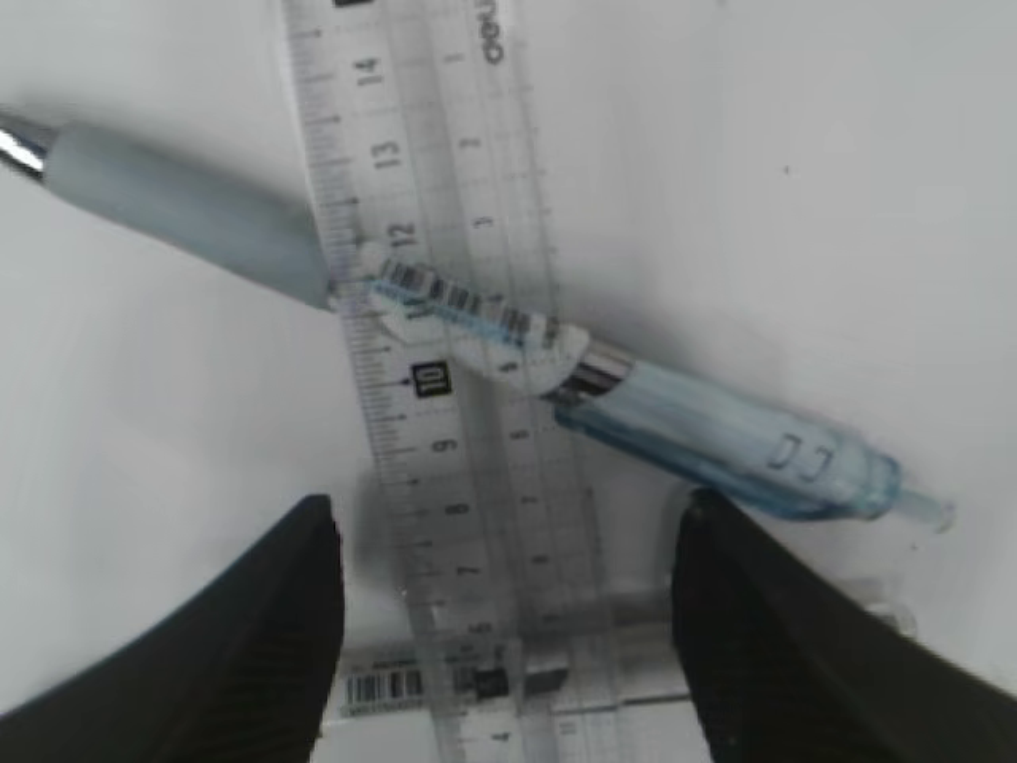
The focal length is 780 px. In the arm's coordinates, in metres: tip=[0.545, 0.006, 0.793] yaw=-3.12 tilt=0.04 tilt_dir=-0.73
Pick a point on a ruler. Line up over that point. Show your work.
Ruler: at (415, 88)
Spot straight below the gripper: (504, 515)
Offset right in the picture: about -0.012 m
Offset up in the picture: about 0.062 m
Picture right, in the arm's axes = (cos(yaw), sin(yaw)) = (cos(-3.12), sin(-3.12)) = (-1.000, -0.022)
Picture up, in the arm's axes = (-sin(yaw), cos(yaw)) = (0.022, -1.000)
Move = offset right * picture right + offset up * picture up = -0.012 * (-1.000, -0.022) + 0.062 * (0.022, -1.000) = (0.013, -0.062) m
Target = tip + move = (0.545, 0.006) + (0.013, -0.062) = (0.558, -0.056) m
Length of the move = sqrt(0.013^2 + (-0.062)^2) = 0.063 m
Lined up to begin with (within 0.02 m)? 0.063 >= 0.02, so no
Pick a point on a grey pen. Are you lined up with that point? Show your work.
Grey pen: at (239, 226)
Spot straight below the gripper: (504, 515)
Offset right in the picture: about -0.035 m
Offset up in the picture: about 0.045 m
Picture right, in the arm's axes = (cos(yaw), sin(yaw)) = (cos(-3.12), sin(-3.12)) = (-1.000, -0.022)
Picture up, in the arm's axes = (-sin(yaw), cos(yaw)) = (0.022, -1.000)
Move = offset right * picture right + offset up * picture up = -0.035 * (-1.000, -0.022) + 0.045 * (0.022, -1.000) = (0.036, -0.044) m
Target = tip + move = (0.545, 0.006) + (0.036, -0.044) = (0.581, -0.038) m
Length of the move = sqrt(0.036^2 + (-0.044)^2) = 0.057 m
Lined up (within 0.02 m)? 0.057 >= 0.02, so no
